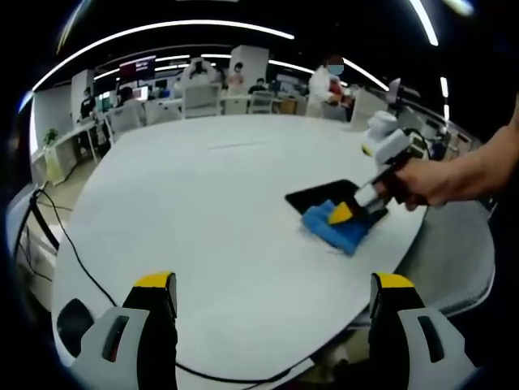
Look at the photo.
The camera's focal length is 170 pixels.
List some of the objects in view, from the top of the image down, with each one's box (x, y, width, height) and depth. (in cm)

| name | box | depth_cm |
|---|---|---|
| white office chair | [182, 84, 39, 35] | 174.5 |
| computer monitor | [133, 85, 15, 17] | 179.7 |
| white office chair | [350, 89, 38, 43] | 109.1 |
| white office chair | [249, 91, 26, 23] | 302.2 |
| white office chair | [145, 101, 37, 24] | 202.2 |
| black tablet | [285, 180, 103, 41] | 39.6 |
| blue cloth | [302, 200, 78, 55] | 25.7 |

